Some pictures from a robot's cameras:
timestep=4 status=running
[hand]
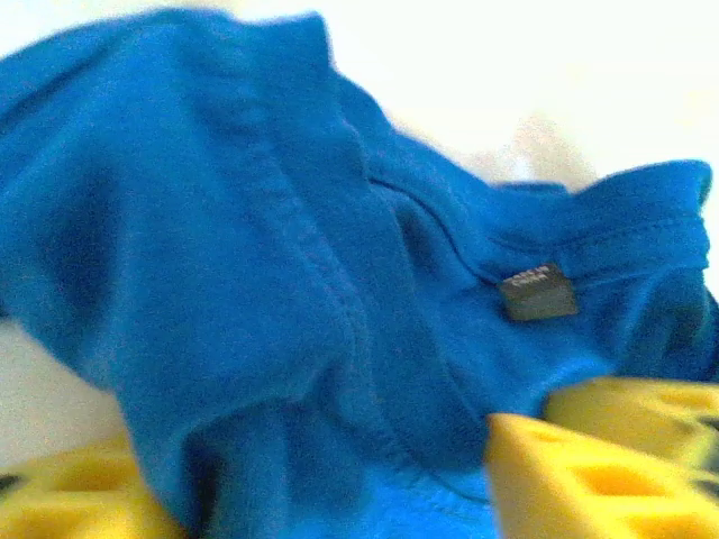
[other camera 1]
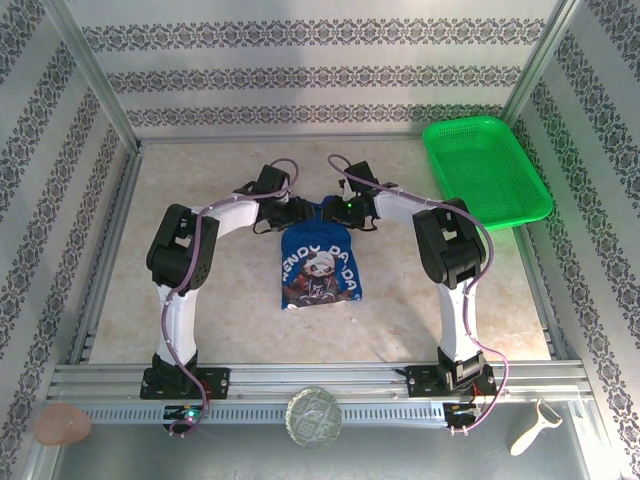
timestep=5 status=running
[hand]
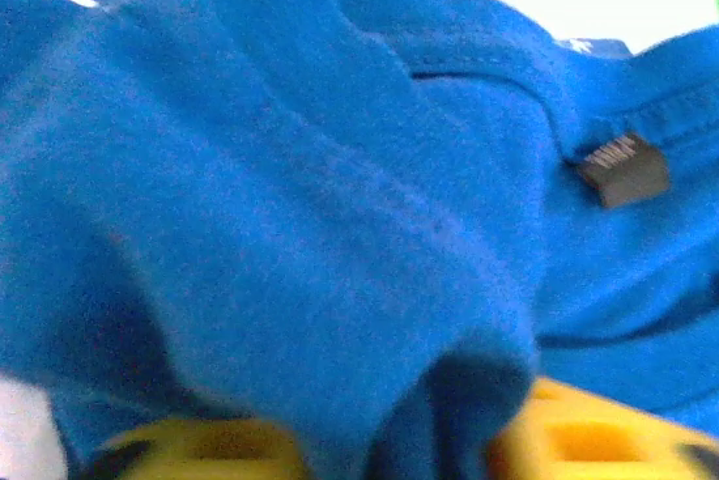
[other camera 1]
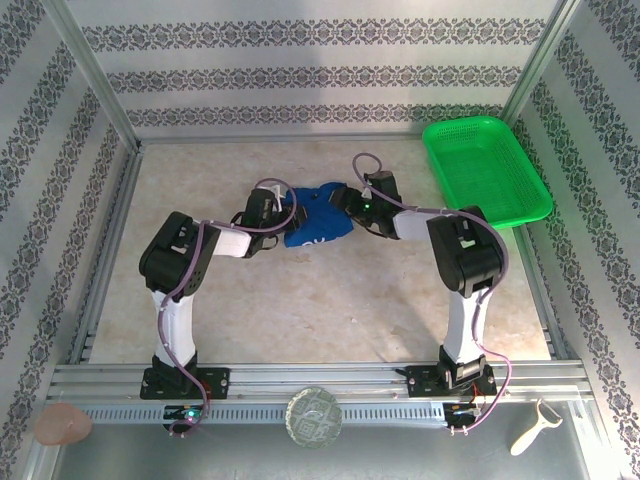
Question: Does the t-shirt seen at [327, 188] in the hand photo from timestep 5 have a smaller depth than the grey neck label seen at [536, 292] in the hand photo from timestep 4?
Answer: yep

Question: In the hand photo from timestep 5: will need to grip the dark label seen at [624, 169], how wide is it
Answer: 19 mm

